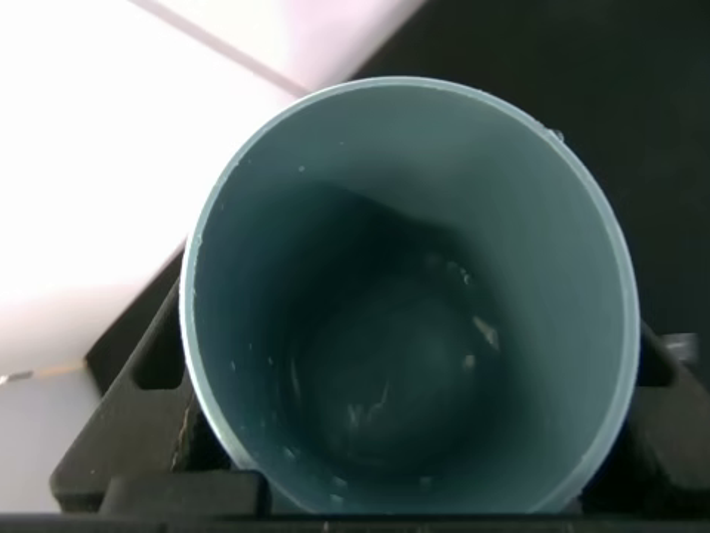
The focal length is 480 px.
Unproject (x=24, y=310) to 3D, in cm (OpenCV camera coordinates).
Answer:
(-29.9, 4.0, 41.9)

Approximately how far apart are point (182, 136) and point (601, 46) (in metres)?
0.302

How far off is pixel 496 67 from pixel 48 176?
32.8cm

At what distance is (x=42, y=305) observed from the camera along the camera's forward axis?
16.83 inches

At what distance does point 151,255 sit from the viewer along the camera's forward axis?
0.457 metres

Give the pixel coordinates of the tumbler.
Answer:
(408,296)

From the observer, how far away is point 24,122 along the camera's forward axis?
292mm

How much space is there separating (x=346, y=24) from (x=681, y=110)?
23.8 centimetres

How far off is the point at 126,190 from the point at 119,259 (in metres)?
0.089

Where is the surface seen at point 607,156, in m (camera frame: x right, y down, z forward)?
(0.157, -0.069, 0.301)

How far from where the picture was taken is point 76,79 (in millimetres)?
289

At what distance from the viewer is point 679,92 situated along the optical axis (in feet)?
0.938

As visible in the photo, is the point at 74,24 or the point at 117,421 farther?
the point at 74,24

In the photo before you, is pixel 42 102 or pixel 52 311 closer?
pixel 42 102

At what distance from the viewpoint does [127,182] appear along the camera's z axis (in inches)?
14.72

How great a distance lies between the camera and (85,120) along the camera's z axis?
0.314 m

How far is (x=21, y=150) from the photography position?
11.99 inches

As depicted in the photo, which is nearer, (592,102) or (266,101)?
(592,102)
